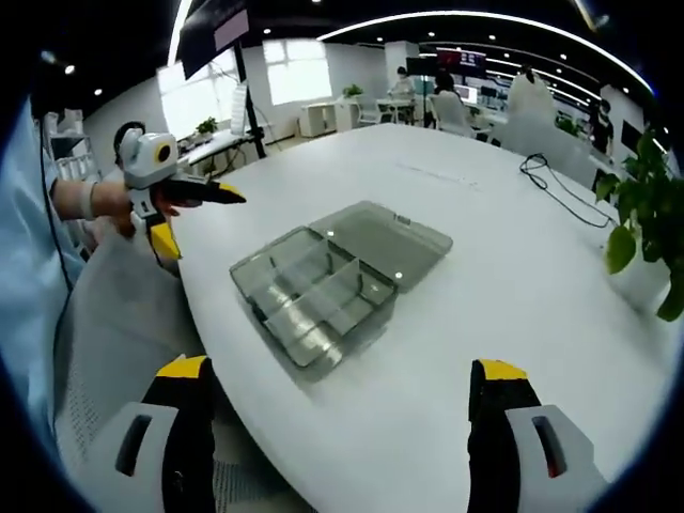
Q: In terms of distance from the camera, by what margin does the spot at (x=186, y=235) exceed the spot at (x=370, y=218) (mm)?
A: 99 millimeters
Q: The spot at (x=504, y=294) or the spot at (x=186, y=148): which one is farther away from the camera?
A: The spot at (x=186, y=148)
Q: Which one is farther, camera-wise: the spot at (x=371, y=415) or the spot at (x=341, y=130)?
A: The spot at (x=341, y=130)
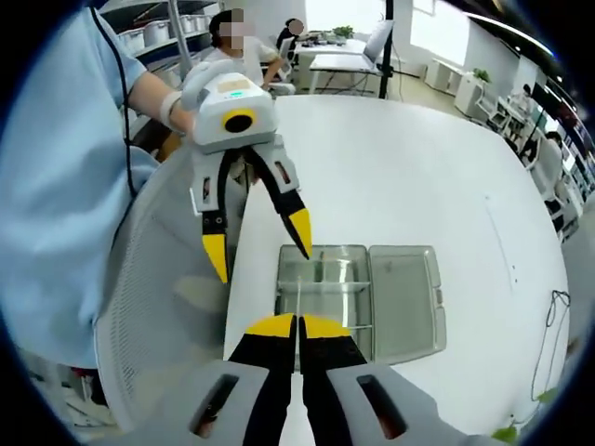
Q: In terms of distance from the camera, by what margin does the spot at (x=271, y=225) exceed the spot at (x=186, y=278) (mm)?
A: 63 millimeters
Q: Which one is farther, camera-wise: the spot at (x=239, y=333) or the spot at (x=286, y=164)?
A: The spot at (x=239, y=333)
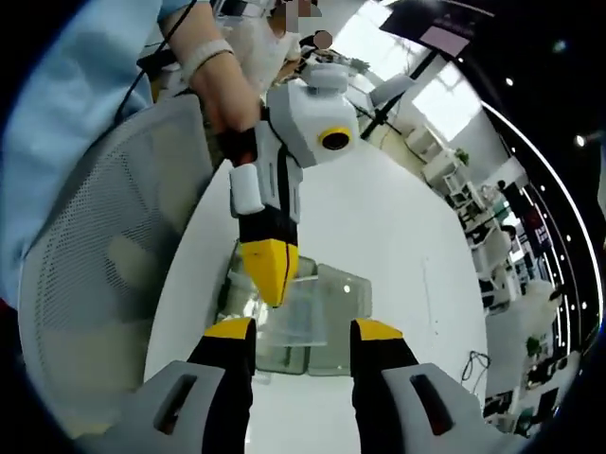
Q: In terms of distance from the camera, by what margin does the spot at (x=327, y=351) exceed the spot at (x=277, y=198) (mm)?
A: 100 millimeters
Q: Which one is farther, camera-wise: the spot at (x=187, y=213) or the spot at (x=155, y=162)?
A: The spot at (x=187, y=213)
